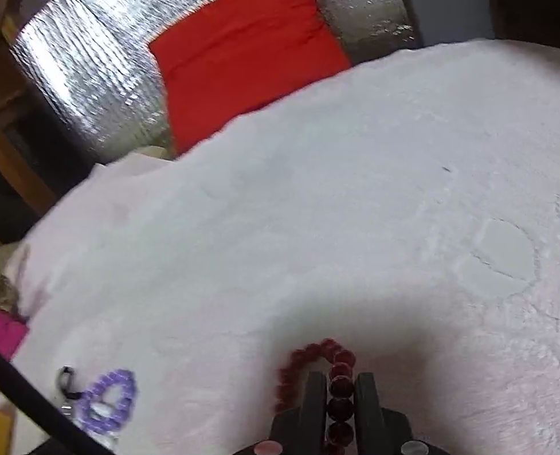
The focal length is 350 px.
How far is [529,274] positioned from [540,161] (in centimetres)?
9.7

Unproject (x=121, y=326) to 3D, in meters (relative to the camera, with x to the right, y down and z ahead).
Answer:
(-0.146, 0.082, 0.288)

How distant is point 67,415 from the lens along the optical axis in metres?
0.253

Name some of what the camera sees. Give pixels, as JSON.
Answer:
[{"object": "red bead bracelet", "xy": [294, 366]}]

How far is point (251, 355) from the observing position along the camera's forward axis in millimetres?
188

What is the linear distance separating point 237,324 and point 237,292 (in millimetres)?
27

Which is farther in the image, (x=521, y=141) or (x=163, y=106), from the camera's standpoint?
(x=163, y=106)

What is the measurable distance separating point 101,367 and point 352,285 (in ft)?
0.757

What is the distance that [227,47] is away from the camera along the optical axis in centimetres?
68.8

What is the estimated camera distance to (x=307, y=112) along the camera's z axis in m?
0.445

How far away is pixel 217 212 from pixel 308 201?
0.109 metres

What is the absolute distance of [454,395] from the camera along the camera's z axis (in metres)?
0.120

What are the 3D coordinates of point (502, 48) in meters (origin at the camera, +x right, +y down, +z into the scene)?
(0.270, -0.250, 0.348)

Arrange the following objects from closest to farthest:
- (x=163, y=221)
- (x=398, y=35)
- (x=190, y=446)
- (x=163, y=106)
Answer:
(x=190, y=446)
(x=163, y=221)
(x=398, y=35)
(x=163, y=106)

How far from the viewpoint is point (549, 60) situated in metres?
0.281

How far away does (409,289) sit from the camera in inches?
6.67

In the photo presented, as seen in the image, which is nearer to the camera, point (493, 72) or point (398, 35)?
point (493, 72)

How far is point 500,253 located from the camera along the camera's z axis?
6.11 inches
